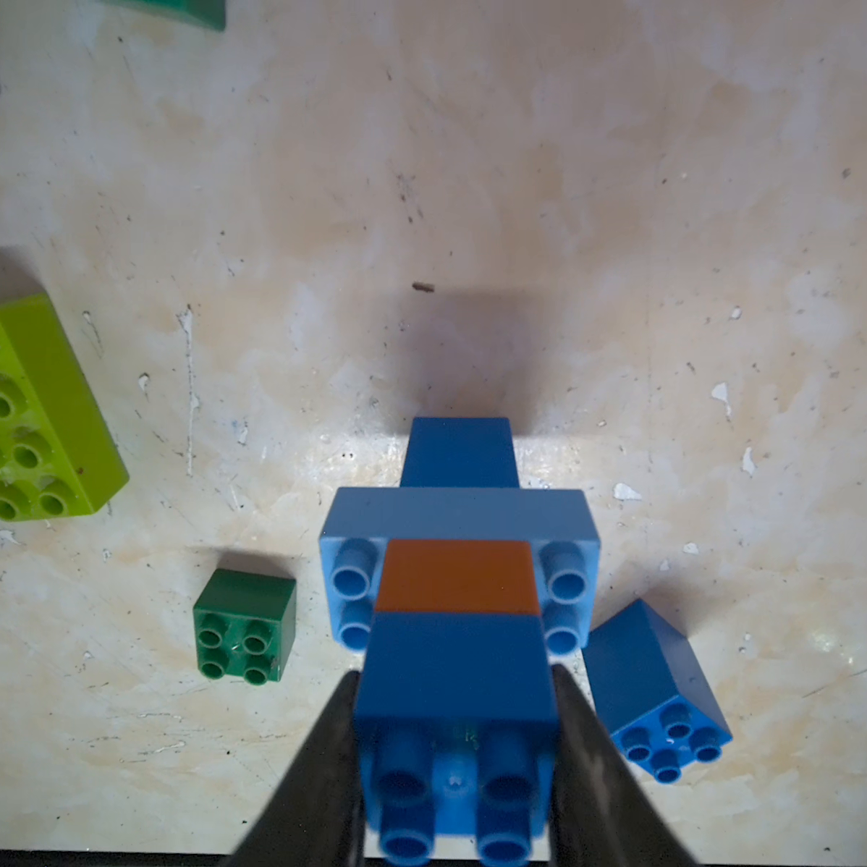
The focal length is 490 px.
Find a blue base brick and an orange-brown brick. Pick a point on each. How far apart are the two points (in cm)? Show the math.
Blue base brick: at (653, 698), depth: about 16.2 cm
Orange-brown brick: at (436, 574), depth: about 10.0 cm
Difference across the image: about 9.1 cm
Depth difference = 16.2 - 10.0 = 6.2 cm
Distance = sqrt(difference across the image^2 + depth difference^2) = sqrt(9.1^2 + 6.2^2) = 11.0 cm
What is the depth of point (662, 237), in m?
0.14
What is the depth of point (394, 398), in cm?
15.9
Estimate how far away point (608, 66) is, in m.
0.12
